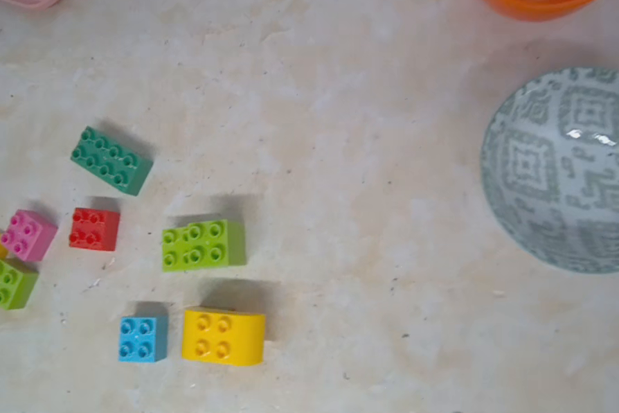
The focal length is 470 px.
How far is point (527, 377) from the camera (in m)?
0.310
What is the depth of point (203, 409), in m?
0.358
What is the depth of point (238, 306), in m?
0.363
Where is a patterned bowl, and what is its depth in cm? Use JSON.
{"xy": [590, 164], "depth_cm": 30.6}
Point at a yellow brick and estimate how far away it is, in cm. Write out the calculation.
Location: (221, 335)
Opposite edges: (182, 332), (263, 341)
Span in pixels = √((263 - 182)² + (341 - 332)²) = 81 px
Actual span ≈ 5.9 cm
Distance = focal length × actual span / span in pixels = 470 × 5.9 / 81 = 34.2 cm
